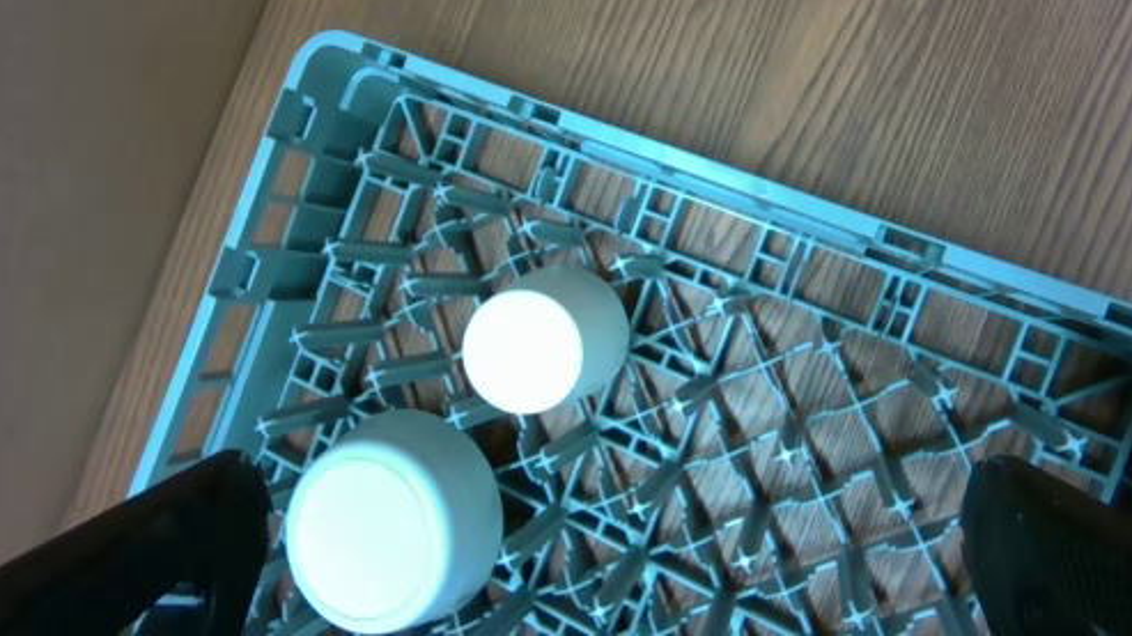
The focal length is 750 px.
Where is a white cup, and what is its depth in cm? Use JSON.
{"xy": [393, 522], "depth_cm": 37.9}
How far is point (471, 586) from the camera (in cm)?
40.5
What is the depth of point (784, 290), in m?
0.428
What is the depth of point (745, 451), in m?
0.427
